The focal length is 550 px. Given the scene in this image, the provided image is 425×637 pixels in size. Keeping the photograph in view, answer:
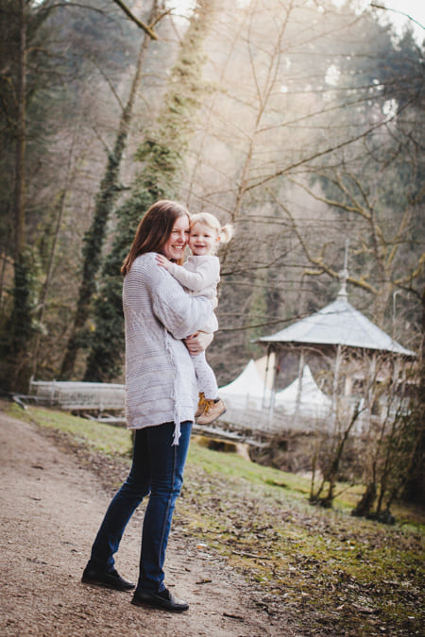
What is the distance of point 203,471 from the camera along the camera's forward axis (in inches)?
355

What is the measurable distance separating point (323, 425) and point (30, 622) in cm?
634

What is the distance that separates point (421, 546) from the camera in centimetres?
612

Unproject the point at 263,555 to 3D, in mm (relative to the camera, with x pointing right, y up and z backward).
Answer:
(386, -1778, -4094)

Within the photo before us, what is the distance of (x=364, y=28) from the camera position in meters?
10.5

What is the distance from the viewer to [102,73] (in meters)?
16.4

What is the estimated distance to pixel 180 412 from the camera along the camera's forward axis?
2.32m

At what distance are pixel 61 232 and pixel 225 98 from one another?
60.3 ft

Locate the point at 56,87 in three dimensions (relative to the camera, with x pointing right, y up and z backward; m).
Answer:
(-7.59, 11.23, -26.50)

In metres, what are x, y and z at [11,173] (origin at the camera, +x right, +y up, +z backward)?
(-7.82, 5.67, -21.28)

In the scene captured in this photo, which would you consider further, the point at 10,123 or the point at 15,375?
the point at 15,375

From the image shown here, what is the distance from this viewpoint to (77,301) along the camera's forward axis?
18.5m

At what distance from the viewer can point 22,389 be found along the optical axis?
1464 cm

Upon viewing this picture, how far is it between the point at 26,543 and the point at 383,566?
9.66 feet

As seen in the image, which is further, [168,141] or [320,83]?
[320,83]

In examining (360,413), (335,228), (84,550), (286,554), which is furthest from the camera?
(360,413)

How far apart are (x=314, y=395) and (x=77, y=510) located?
4.98 m

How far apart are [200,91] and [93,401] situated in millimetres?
10213

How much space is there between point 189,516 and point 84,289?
46.3 feet

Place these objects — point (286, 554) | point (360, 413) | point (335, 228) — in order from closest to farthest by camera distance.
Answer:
point (286, 554) < point (335, 228) < point (360, 413)

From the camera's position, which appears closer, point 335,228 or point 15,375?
point 335,228

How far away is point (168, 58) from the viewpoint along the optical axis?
17.1 metres

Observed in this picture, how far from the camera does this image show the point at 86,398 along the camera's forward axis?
1595 cm
